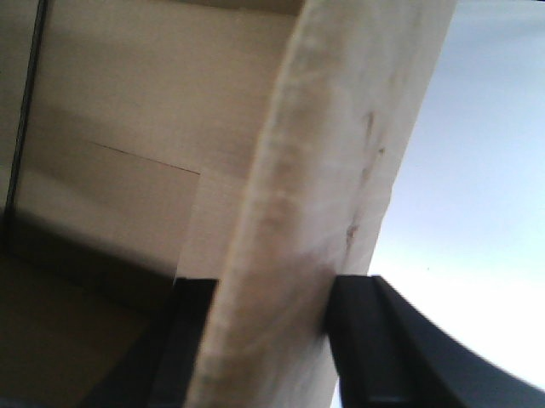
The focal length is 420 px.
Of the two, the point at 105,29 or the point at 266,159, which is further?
the point at 105,29

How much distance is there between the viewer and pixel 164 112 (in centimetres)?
35.0

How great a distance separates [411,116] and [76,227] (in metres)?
0.305

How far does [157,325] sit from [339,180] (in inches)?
1.89

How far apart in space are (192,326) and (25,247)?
0.388 metres

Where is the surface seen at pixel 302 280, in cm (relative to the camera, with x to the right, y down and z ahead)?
(0.6, 1.7, 7.9)

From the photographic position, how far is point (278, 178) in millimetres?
63

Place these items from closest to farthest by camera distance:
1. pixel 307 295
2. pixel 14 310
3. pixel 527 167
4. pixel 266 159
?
pixel 266 159 < pixel 307 295 < pixel 14 310 < pixel 527 167

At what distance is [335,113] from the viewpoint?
0.238ft

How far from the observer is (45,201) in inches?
15.54

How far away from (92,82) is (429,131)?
393mm

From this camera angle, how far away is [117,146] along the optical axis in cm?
36.7

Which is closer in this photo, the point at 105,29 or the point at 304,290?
the point at 304,290

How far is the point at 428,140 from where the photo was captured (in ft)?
1.731

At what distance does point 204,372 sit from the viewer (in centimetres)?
6.2

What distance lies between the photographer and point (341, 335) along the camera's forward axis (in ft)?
0.292

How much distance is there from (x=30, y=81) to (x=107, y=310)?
22.2 centimetres

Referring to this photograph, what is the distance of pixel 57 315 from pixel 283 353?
30.7cm

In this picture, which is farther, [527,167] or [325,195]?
[527,167]

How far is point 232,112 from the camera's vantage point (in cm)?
32.7

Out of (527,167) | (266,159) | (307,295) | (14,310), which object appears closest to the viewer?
(266,159)

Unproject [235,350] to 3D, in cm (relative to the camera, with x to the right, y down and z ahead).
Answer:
(-0.5, 2.4, 6.3)

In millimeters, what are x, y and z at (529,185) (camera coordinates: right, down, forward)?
(288, -5, 473)
